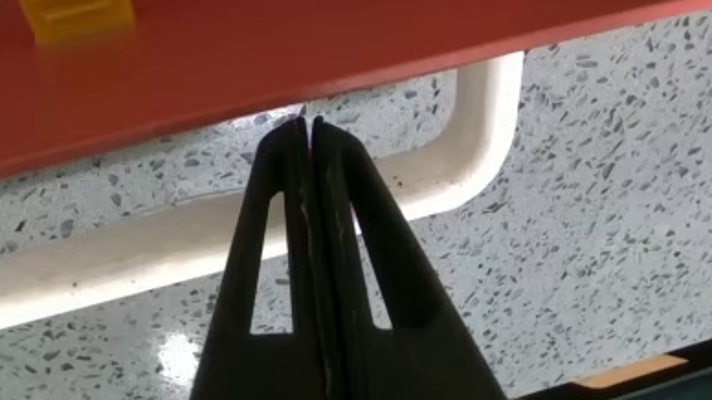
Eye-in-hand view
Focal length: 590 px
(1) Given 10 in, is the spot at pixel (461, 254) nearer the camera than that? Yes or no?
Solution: Yes.
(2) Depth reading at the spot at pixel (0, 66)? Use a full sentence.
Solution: The distance between the lens and the spot at pixel (0, 66) is 3.4 in.
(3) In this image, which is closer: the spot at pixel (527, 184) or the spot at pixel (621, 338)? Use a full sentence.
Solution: Between the spot at pixel (527, 184) and the spot at pixel (621, 338), the one that comes first in depth is the spot at pixel (527, 184).
